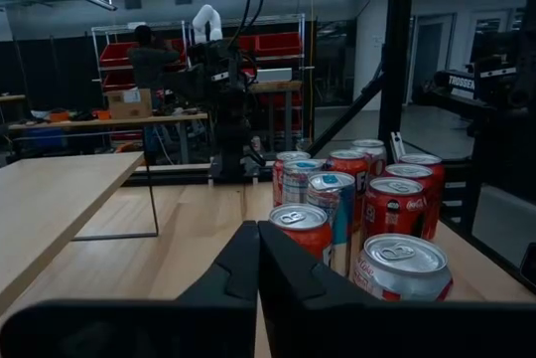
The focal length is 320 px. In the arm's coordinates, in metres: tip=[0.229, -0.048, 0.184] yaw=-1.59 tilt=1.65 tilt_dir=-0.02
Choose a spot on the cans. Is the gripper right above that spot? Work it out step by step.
Cans: at (308, 228)
Spot straight below the gripper: below the picture
Offset right in the picture ~ 0.051 m
Offset up in the picture ~ 0.141 m
Picture right, in the arm's axes = (cos(yaw), sin(yaw)) = (cos(-1.59), sin(-1.59)) = (-0.019, -1.000)
Picture up, in the arm's axes = (-sin(yaw), cos(yaw)) = (1.000, -0.019)
Move = offset right * picture right + offset up * picture up = 0.051 * (-0.019, -1.000) + 0.141 * (1.000, -0.019) = (0.140, -0.054) m
Goal = tip + move = (0.229, -0.048) + (0.140, -0.054) = (0.369, -0.102) m
Distance to move = sqrt(0.140**2 + (-0.054)**2) = 0.150 m
Lined up (within 0.02 m)? 0.150 >= 0.02, so no
